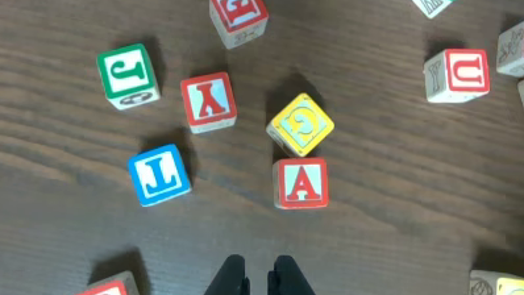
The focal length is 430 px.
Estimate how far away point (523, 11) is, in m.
0.330
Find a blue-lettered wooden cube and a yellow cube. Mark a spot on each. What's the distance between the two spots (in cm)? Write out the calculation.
Blue-lettered wooden cube: pixel (157, 167), depth: about 25.6 cm
Yellow cube: pixel (300, 125), depth: about 26.8 cm
Gap across the image: about 9.0 cm
Depth gap = 26.8 - 25.6 = 1.2 cm
Distance = sqrt(gap across the image^2 + depth gap^2) = sqrt(9.0^2 + 1.2^2) = 9.1 cm
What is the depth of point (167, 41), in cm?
30.0
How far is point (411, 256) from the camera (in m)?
0.292
